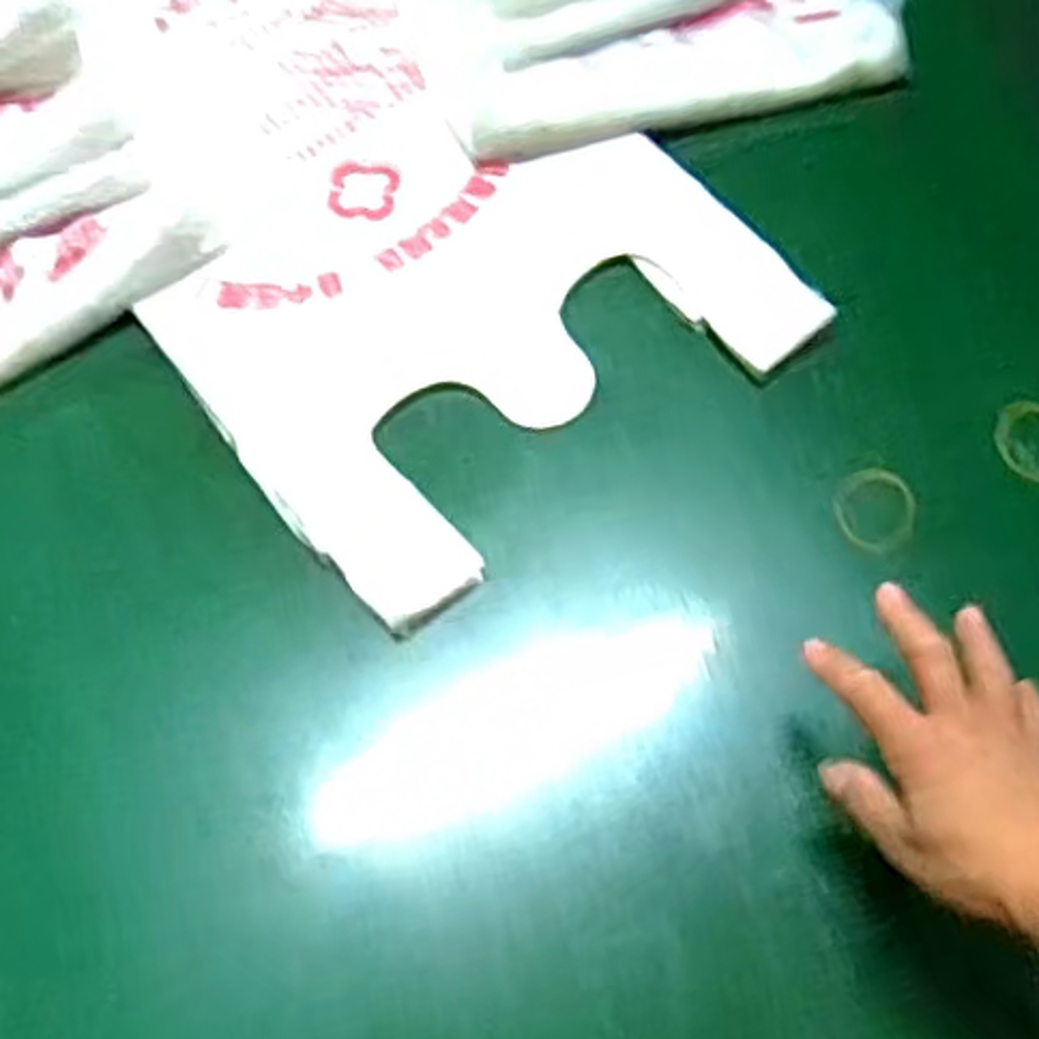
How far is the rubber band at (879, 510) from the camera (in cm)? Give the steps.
Edges: (831, 509), (918, 509)
Real size ≈ 4.6 cm
Size in the image = 918 - 831 = 87 px
Focal length ≈ 1240 px
Distance = focal length * real size / size in the image = 1240 * 4.6 / 87 = 65.6 cm
